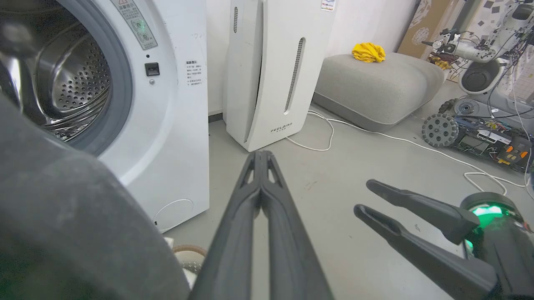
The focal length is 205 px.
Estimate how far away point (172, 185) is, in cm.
50.5
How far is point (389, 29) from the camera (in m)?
1.793
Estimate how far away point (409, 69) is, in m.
1.229
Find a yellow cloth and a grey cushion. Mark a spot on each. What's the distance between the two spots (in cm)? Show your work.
Yellow cloth: pixel (368, 52), depth ≈ 124.5 cm
Grey cushion: pixel (375, 92), depth ≈ 113.6 cm
Difference in the image plane ≈ 27.8 cm
Depth difference = 124.5 - 113.6 = 10.9 cm
Total distance = √(difference in the image plane² + depth difference²) = √(27.8² + 10.9²) = 29.9 cm
